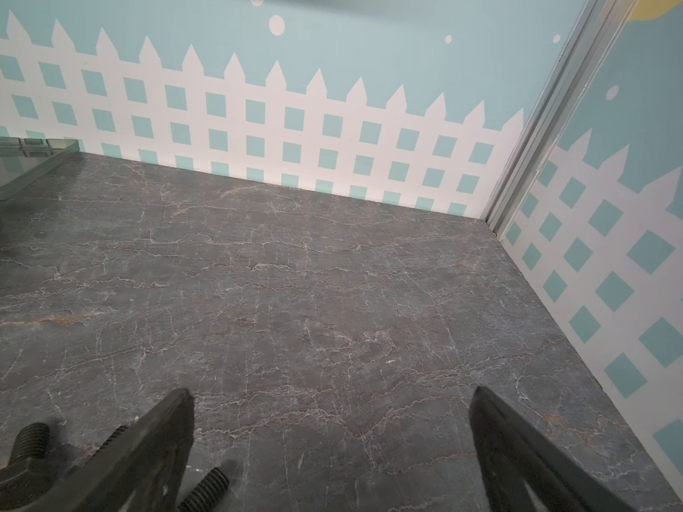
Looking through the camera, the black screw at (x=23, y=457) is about 14.8 cm away.
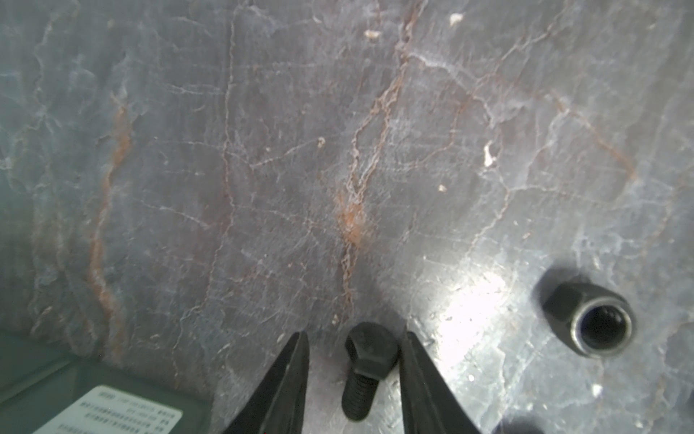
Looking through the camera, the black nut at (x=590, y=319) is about 8.6 cm away.
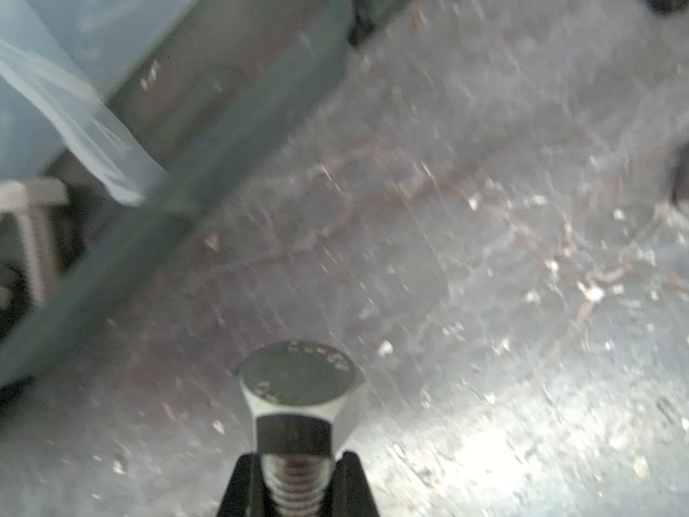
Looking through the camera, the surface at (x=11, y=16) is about 10.1 cm away.
